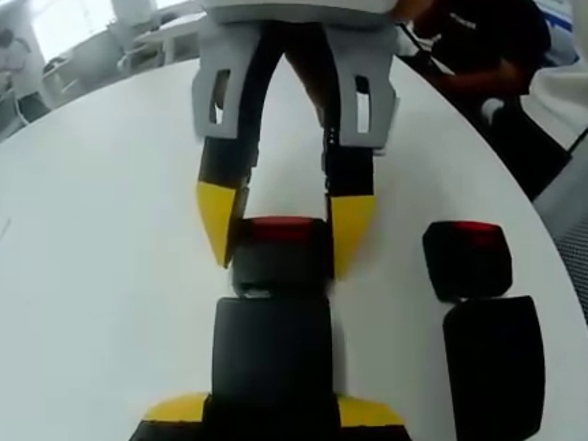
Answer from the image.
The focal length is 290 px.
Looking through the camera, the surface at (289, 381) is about 3.6 in away.
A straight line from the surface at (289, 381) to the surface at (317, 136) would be 8.5 in long.
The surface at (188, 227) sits 7.5 in from the camera.
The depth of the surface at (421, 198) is 8.0 in.
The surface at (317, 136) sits 10.2 in from the camera.
